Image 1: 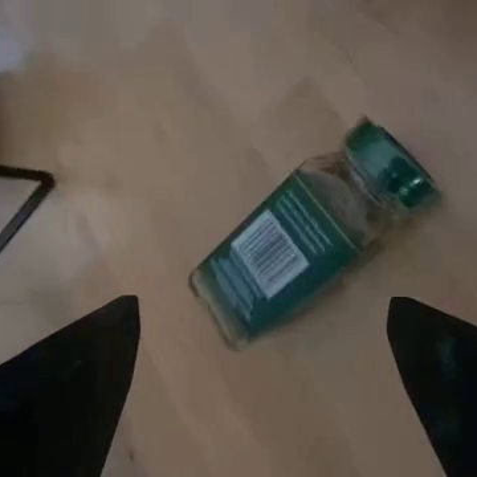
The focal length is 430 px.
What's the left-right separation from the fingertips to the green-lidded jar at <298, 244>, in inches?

right 0.6 inches

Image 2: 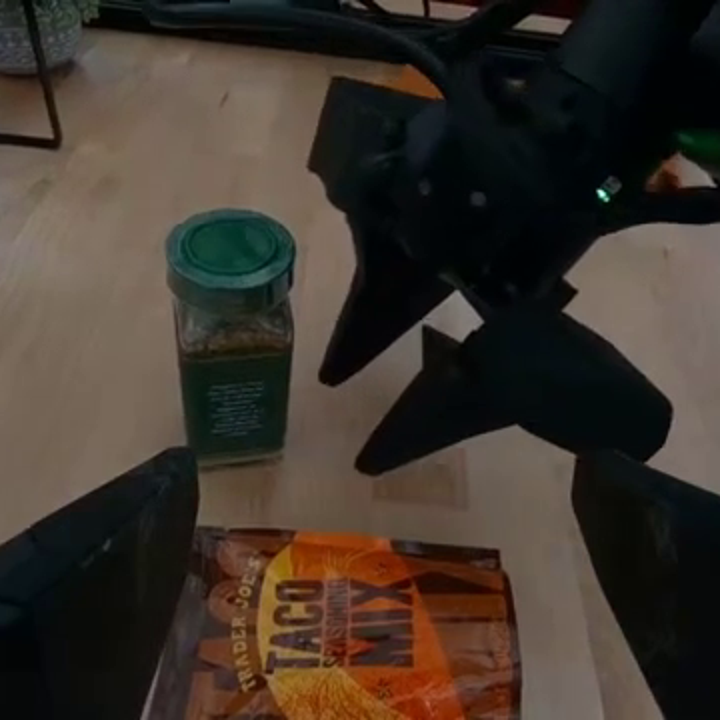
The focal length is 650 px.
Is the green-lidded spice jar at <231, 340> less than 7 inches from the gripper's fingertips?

yes

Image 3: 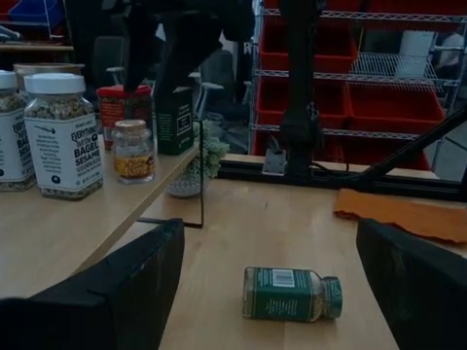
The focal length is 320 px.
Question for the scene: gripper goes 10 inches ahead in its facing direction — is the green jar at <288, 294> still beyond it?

no

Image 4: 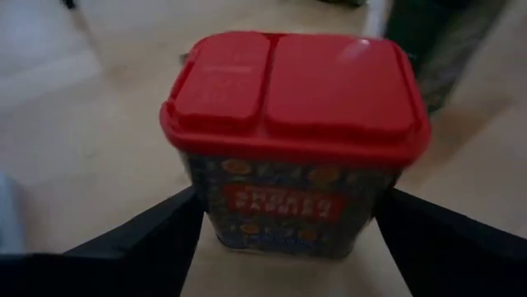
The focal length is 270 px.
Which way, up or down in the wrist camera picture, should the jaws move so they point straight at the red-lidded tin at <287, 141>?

up

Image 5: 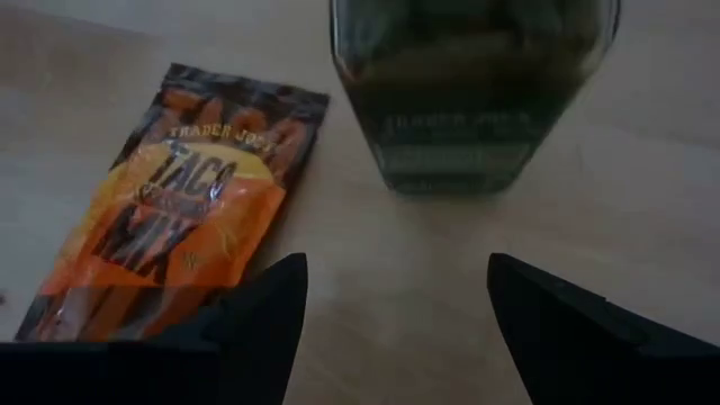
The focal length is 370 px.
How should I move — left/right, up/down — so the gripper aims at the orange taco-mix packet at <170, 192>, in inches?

left 3.3 inches / up 0.5 inches

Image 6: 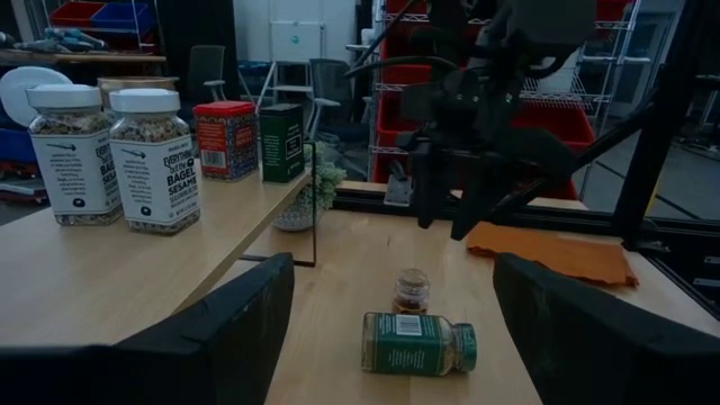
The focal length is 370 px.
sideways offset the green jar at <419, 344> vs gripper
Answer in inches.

right 1.6 inches

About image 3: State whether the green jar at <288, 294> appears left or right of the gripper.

right

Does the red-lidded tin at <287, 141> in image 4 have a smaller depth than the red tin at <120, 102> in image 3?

yes

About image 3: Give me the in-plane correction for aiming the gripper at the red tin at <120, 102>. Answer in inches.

left 6.3 inches / up 0.5 inches

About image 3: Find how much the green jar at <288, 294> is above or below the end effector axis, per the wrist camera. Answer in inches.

down 6.9 inches

